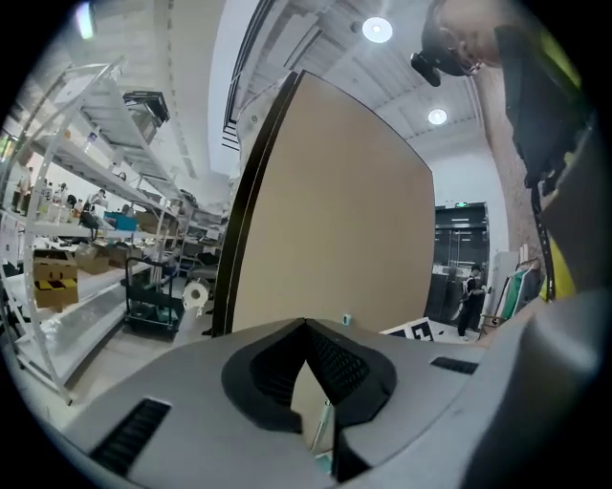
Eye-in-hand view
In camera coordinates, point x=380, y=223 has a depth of 43 centimetres.
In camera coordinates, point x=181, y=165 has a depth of 227 centimetres.
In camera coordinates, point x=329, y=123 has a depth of 36 centimetres.
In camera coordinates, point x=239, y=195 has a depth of 28 centimetres.
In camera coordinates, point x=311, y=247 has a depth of 33 centimetres.
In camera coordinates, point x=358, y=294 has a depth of 39 centimetres.
